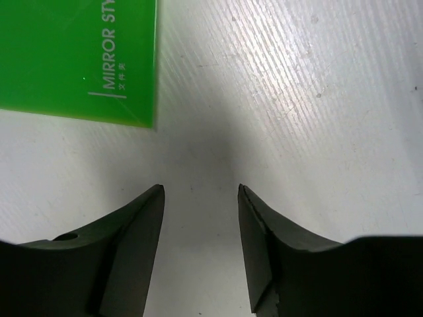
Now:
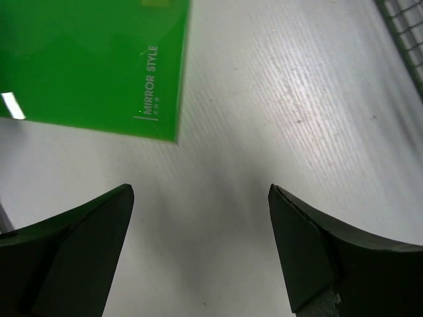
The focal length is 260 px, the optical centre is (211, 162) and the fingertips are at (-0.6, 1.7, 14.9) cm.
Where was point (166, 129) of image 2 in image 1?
[140, 109]
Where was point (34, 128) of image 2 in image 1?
out of view
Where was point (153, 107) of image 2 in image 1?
[117, 78]
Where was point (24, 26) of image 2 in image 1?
out of view
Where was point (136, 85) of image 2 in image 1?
[87, 44]
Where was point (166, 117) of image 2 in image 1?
[137, 92]
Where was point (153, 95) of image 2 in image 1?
[115, 60]
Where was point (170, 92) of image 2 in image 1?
[139, 55]
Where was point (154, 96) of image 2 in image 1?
[117, 62]
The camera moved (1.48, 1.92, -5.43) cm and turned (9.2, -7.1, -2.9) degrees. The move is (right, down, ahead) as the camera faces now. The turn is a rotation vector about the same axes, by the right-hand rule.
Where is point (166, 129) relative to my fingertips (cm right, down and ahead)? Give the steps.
Same point in image 1: (140, 109)
Lens distortion: small
Without the rotation = (140, 109) rotated by (-9.2, 7.1, 2.9) degrees = (176, 150)
Parallax in y = 150 − 129 = 21 px
Pixels from centre = 150 − 162 = -12 px
Depth = (focal length × move down − pixels from centre × move ahead) / parallax = (260 × 1.92 − (-12) × (-5.43)) / 21 = (499.2 − 65.16) / 21 = 434.04 / 21 = 20.7 cm
Right of the camera = (x − centre x) × depth / focal length = (166 − 211) × 20.7 / 260 = -3.6 cm
Down from the camera = (y − centre y) × depth / focal length = (129 − 162) × 20.7 / 260 = -2.6 cm
From the fingertips = (right, down, depth) − fingertips = (-3.6, -2.6, 20.7) − (-0.6, 1.7, 14.9) = (-3.0, -4.3, 5.8) cm
Between the fingers? no
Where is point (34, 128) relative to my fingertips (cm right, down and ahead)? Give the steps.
Same point in image 1: out of view, so can't triangulate
Depth by eye ≈ 24.2 cm
Right of the camera ≈ -16.8 cm
Down from the camera ≈ -3.2 cm
From the fingertips = (right, down, depth) − fingertips = (-16.8, -3.2, 24.2) − (-0.6, 1.7, 14.9) = (-16.2, -4.9, 9.3) cm
Between the fingers? no
